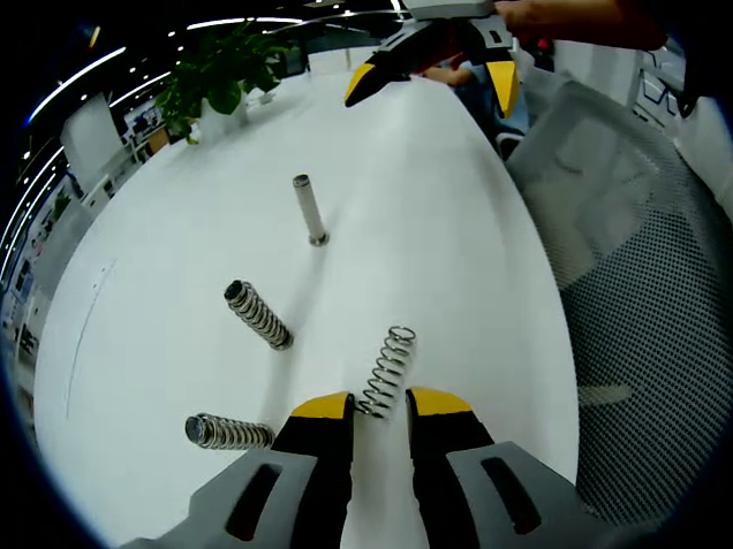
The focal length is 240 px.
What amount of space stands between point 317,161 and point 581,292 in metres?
0.33

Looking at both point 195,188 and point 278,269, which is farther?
point 195,188

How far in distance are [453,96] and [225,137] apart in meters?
0.60

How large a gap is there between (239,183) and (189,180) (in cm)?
16.9

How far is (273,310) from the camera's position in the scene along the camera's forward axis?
161mm

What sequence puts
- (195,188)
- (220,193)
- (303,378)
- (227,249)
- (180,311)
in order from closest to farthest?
1. (303,378)
2. (180,311)
3. (227,249)
4. (220,193)
5. (195,188)

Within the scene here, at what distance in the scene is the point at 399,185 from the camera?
233 millimetres

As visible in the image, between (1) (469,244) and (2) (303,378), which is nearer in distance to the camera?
(2) (303,378)

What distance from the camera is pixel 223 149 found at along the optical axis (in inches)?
15.72

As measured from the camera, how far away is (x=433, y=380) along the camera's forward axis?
0.407 feet

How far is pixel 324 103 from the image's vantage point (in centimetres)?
50.3

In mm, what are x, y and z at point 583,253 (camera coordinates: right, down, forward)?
(199, -21, 157)

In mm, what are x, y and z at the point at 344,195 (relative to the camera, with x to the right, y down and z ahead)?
(-22, -78, 232)

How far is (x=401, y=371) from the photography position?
12.9 cm

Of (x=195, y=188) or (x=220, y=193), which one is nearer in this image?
(x=220, y=193)

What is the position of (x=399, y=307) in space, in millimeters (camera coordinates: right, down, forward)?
(21, 21, 154)

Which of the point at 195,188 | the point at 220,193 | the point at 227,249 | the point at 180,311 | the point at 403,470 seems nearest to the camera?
the point at 403,470

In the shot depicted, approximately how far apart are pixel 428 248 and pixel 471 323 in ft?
0.22

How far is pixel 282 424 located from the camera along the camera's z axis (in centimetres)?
11.5

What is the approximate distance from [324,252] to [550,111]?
1.004 feet

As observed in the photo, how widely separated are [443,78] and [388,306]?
861 mm

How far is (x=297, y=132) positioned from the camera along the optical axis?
1.213 feet

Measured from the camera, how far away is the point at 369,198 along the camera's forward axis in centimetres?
22.4
